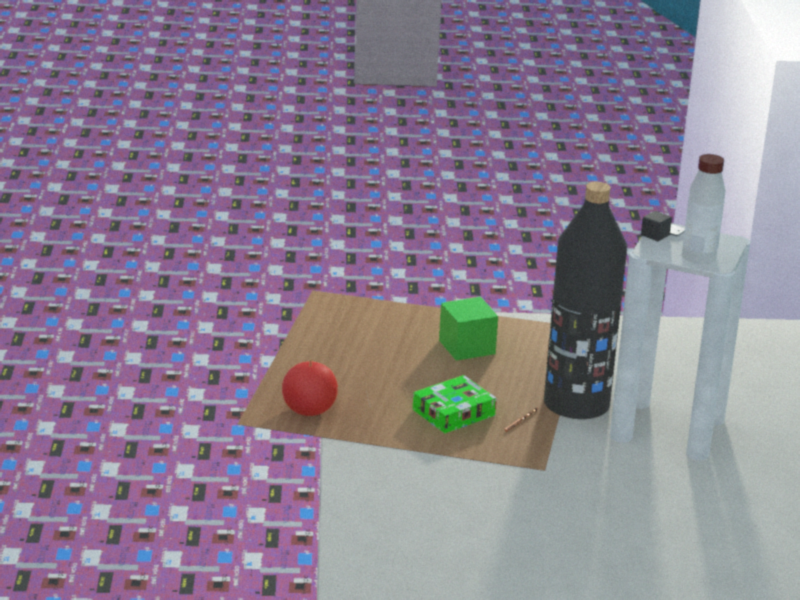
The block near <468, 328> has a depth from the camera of 2.50 m.
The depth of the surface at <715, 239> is 2.22 m.
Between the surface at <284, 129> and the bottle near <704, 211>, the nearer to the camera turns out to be the bottle near <704, 211>.
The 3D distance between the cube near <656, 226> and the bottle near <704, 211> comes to 0.09 m.
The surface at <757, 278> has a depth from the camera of 3.62 m.
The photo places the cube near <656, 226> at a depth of 2.27 m.
